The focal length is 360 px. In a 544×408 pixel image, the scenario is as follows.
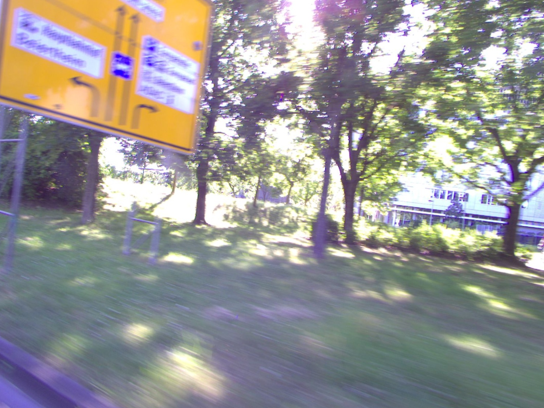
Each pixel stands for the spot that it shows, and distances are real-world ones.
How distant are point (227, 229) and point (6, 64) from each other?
41.3 feet

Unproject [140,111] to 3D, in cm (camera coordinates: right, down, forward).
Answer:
(-225, -152, 611)

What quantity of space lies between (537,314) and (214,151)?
972 centimetres

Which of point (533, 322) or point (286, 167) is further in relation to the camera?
point (286, 167)

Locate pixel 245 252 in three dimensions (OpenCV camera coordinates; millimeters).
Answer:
(-694, 1207, 9267)

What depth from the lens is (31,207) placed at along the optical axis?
12646 millimetres

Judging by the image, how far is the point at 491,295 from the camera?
789 centimetres

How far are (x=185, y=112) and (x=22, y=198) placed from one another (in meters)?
10.0

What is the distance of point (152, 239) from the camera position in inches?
404

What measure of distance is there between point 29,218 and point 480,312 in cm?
1191

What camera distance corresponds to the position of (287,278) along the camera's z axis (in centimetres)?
687

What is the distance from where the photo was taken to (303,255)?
9.97m

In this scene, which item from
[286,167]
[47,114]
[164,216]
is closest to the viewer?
[47,114]

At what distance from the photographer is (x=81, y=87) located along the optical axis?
5247 mm

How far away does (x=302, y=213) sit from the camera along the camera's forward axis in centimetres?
2553

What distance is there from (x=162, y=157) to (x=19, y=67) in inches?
348

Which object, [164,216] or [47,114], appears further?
[164,216]

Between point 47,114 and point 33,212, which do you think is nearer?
point 47,114

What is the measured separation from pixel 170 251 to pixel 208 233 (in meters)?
5.42

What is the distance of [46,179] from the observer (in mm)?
13053

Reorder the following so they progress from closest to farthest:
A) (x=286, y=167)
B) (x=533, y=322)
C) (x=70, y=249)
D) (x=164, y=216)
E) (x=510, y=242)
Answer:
1. (x=533, y=322)
2. (x=70, y=249)
3. (x=510, y=242)
4. (x=164, y=216)
5. (x=286, y=167)

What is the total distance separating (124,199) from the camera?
18.9 metres

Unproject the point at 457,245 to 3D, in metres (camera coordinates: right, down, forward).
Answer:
(7.97, 1.73, 15.84)
